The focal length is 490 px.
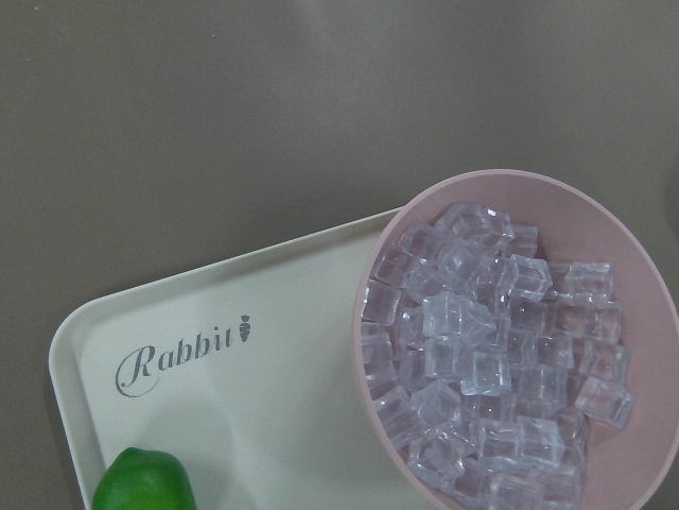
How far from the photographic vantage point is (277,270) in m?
0.343

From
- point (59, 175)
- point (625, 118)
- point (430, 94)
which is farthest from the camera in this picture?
point (625, 118)

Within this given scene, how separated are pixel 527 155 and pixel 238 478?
13.35 inches

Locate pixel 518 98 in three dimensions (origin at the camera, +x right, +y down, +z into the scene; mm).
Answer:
(159, -142, 440)

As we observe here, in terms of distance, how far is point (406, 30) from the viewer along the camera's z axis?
0.429m

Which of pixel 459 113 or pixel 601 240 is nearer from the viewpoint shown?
pixel 601 240

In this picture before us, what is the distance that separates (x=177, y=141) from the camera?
1.154ft

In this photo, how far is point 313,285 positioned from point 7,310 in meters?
0.189

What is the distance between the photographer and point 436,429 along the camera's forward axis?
271 mm

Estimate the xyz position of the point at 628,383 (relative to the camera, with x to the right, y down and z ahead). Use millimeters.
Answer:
(182, 79, 310)

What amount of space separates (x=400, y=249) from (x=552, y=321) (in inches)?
4.70

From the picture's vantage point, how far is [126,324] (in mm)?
309

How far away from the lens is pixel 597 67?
0.474 metres

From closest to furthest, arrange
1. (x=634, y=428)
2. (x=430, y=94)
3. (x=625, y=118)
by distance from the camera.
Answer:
(x=634, y=428) < (x=430, y=94) < (x=625, y=118)

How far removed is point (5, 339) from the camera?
0.961 ft

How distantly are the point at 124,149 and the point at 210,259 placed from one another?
0.098 metres

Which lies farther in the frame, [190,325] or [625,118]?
[625,118]

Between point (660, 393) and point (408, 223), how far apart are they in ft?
0.586

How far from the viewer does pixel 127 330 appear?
1.012ft

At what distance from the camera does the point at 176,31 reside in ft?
1.232

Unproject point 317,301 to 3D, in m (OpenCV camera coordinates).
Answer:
(-0.016, 0.030, 0.344)

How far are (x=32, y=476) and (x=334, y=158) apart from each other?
0.922 ft
